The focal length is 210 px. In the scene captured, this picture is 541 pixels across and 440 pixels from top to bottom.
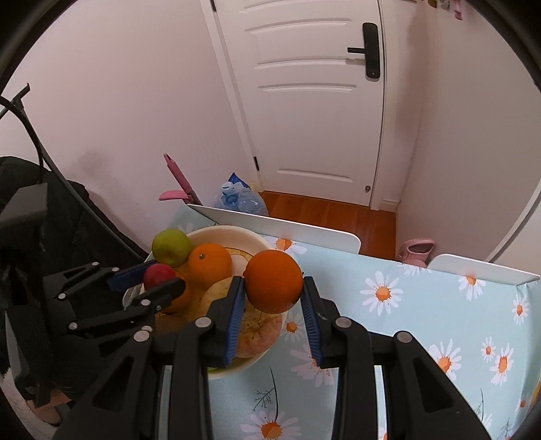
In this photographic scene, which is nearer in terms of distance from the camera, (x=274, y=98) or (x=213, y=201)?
(x=274, y=98)

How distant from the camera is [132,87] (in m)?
0.48

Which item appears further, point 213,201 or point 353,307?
point 213,201

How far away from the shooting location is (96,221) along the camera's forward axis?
36.3 cm

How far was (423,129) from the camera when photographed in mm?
665

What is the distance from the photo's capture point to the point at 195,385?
47 millimetres

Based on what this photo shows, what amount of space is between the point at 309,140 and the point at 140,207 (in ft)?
2.97

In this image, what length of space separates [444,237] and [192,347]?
2.180 feet

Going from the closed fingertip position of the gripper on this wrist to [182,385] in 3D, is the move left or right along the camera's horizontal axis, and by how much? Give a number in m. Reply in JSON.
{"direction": "left", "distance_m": 0.028}

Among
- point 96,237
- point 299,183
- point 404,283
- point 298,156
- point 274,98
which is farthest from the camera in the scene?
point 299,183

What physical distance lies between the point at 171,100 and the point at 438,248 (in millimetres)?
1114

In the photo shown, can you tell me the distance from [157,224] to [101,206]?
280mm

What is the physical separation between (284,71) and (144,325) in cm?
107.5

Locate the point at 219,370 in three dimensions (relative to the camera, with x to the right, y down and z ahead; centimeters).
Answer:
(-5.0, 13.8, 16.6)

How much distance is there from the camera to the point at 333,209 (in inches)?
51.34

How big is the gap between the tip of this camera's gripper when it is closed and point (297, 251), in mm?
147

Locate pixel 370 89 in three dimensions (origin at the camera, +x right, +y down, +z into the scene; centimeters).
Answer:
(44.7, -63.6, 69.5)

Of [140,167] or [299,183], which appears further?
[299,183]

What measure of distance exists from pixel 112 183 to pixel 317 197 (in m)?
1.20

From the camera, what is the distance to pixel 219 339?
0.07 meters

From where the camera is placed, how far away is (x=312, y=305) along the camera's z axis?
0.304 feet

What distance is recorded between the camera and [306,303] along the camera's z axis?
10.4 centimetres

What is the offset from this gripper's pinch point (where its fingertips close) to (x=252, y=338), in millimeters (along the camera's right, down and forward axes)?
(-15, 44, 9)

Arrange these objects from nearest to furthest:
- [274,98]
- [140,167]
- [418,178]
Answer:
[140,167]
[418,178]
[274,98]

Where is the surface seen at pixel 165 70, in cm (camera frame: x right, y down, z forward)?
(-42.6, -64.5, 56.8)

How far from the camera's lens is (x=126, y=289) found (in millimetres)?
149

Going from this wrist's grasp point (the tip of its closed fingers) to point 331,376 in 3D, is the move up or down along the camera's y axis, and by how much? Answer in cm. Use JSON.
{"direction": "down", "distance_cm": 11.5}
